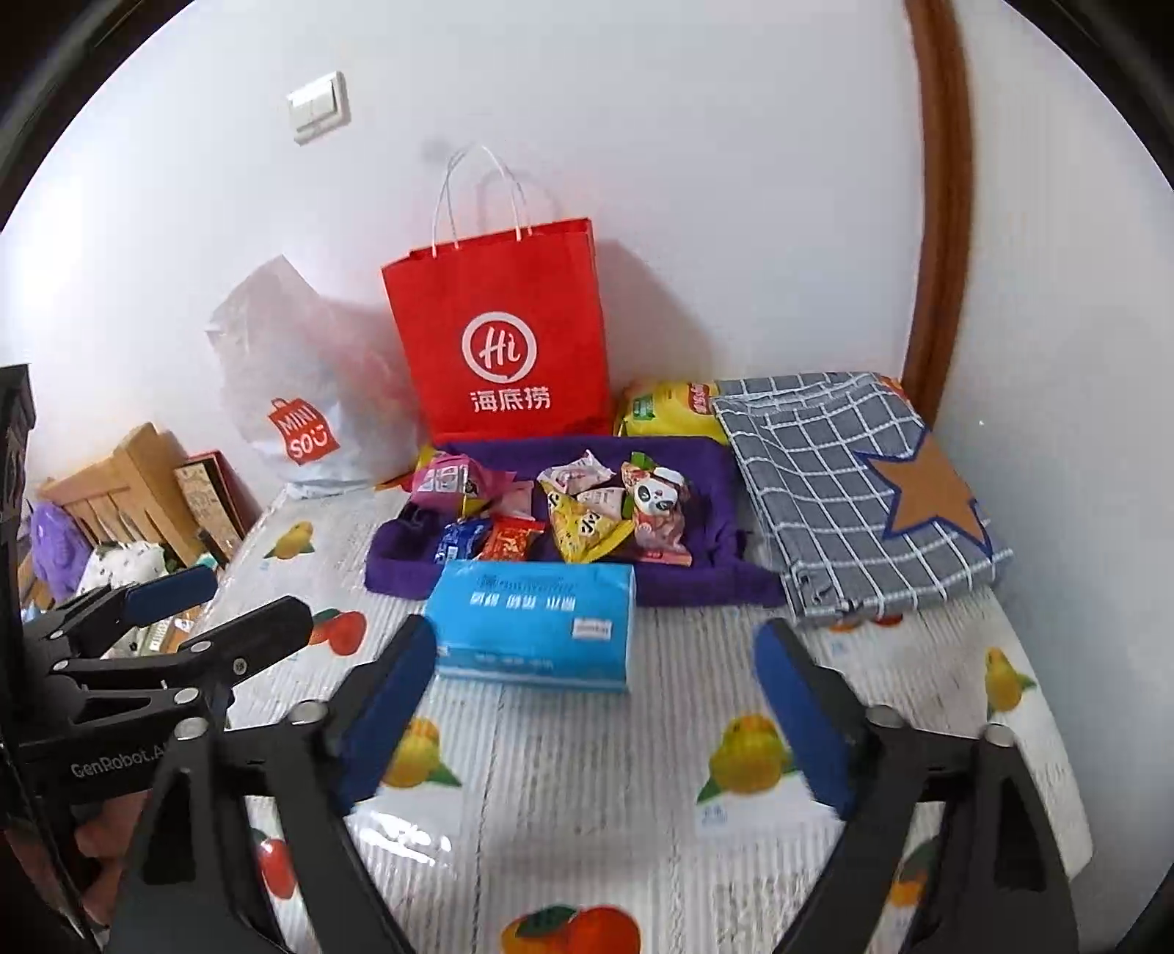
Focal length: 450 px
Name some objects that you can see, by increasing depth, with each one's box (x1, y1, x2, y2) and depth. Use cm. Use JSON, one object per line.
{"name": "blue box", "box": [424, 561, 635, 691], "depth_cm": 30.0}
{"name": "yellow snack bag", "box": [543, 483, 633, 564], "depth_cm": 37.6}
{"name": "panda snack package", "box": [621, 453, 692, 567], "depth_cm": 38.8}
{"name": "purple towel", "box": [365, 436, 785, 606], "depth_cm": 38.9}
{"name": "red snack packet", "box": [477, 517, 545, 561], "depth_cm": 41.6}
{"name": "blue snack packet", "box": [434, 518, 492, 564], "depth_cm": 41.8}
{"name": "red paper bag", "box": [382, 219, 612, 445], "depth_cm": 45.9}
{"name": "white plastic bag", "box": [207, 257, 420, 496], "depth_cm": 46.2}
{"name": "gray checkered cloth", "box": [713, 373, 1012, 627], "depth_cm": 48.8}
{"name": "panda snack package", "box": [538, 450, 615, 497], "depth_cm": 49.3}
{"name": "yellow snack bag", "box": [616, 382, 728, 445], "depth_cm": 54.4}

